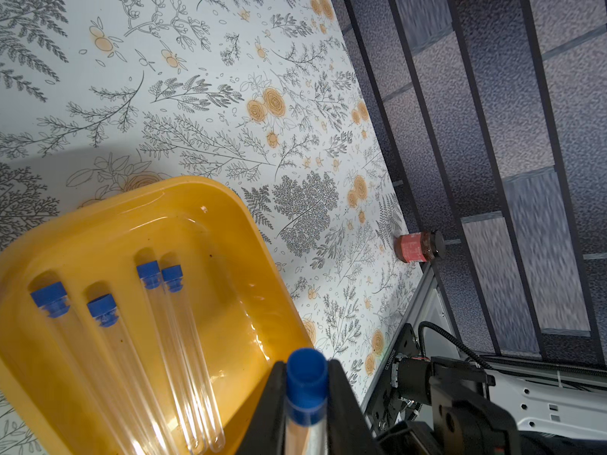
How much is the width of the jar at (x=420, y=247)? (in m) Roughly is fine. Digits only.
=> 0.06
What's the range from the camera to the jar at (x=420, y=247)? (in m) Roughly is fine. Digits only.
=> 0.50
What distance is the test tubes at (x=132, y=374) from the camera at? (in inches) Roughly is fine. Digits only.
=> 8
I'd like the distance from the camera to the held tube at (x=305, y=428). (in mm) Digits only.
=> 82
